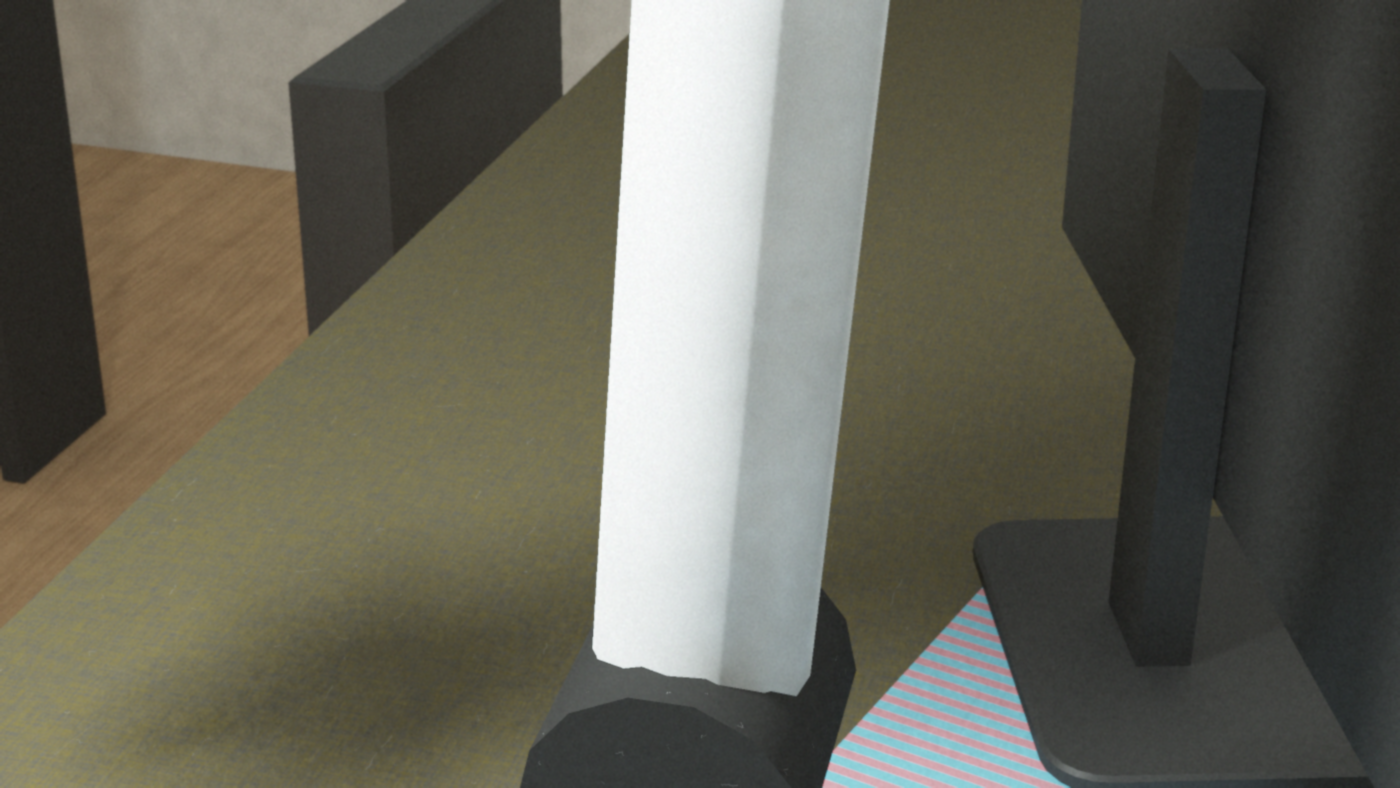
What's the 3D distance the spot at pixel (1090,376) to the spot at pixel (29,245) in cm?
204
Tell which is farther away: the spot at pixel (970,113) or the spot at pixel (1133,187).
spot at pixel (970,113)
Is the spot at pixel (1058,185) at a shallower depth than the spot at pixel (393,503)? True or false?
false
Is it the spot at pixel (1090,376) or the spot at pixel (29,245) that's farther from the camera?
spot at pixel (29,245)
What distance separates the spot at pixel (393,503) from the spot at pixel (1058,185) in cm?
64
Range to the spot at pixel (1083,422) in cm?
119
